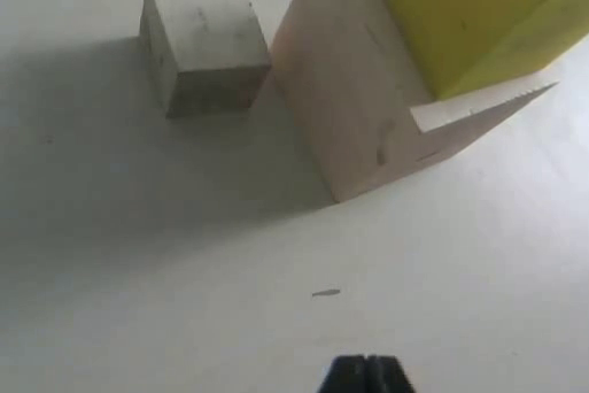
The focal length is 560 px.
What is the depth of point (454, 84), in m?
0.19
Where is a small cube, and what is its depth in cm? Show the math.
Position in the image: (204, 54)
Edges: (149, 58), (269, 58)
Span in the image = 269 - 149 = 120 px
Real span: about 5.0 cm
Depth = focal length * real span / span in the image = 560 * 5.0 / 120 = 23.3 cm
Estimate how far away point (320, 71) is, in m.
0.23
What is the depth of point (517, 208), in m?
0.32
